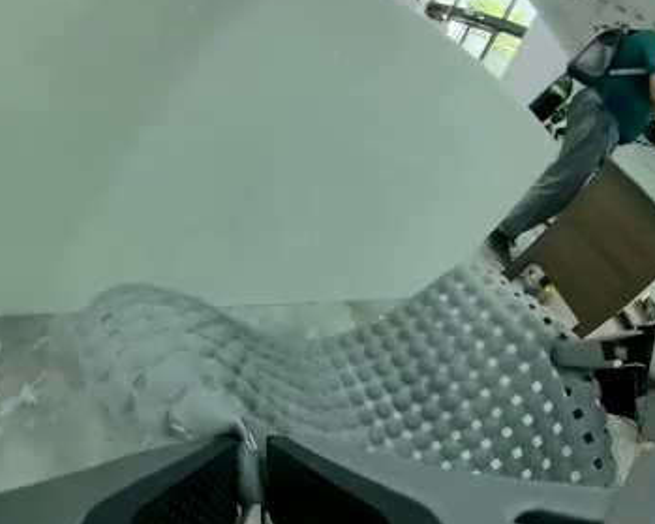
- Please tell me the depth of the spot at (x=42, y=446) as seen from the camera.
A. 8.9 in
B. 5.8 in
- A. 8.9 in
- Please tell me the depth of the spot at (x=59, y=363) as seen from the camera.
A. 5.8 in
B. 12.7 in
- B. 12.7 in
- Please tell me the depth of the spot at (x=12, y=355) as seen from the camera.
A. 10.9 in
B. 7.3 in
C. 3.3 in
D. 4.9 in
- A. 10.9 in
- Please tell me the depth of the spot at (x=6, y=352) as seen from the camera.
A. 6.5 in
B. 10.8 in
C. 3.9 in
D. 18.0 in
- B. 10.8 in
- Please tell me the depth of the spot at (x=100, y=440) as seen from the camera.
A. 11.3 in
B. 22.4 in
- A. 11.3 in
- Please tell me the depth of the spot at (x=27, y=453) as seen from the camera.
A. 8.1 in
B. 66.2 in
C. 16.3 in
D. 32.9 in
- A. 8.1 in
